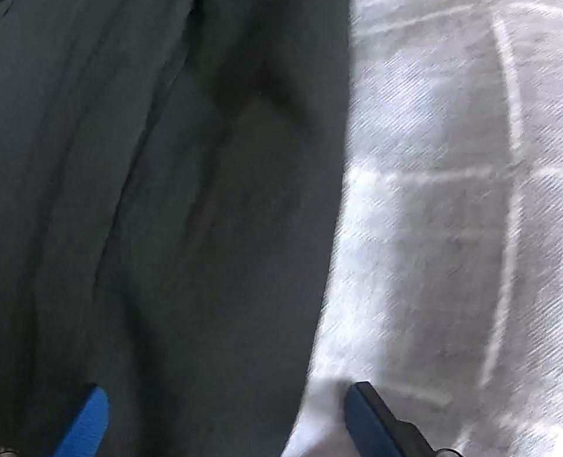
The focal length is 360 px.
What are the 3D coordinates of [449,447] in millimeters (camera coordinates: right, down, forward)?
(68, 79, 109)

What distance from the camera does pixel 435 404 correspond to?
4.57 inches

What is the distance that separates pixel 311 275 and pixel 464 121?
0.087 meters

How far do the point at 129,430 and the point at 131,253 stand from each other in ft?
0.232

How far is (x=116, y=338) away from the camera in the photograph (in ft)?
0.411

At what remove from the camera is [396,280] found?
131 millimetres

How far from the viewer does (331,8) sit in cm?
13.6

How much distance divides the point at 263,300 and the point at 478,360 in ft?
0.275

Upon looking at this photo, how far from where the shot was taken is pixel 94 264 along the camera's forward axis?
13.5 cm

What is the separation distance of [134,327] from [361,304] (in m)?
0.086

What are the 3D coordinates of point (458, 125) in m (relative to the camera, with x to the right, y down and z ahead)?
(0.071, -0.043, 0.127)

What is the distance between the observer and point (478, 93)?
0.406 ft

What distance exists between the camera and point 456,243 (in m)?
0.125

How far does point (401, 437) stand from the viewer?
0.263 ft

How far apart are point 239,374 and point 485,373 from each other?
92 millimetres

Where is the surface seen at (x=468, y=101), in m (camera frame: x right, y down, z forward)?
(0.076, -0.053, 0.126)

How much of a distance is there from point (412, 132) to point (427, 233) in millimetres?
40

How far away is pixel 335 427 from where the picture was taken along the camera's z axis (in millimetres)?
123
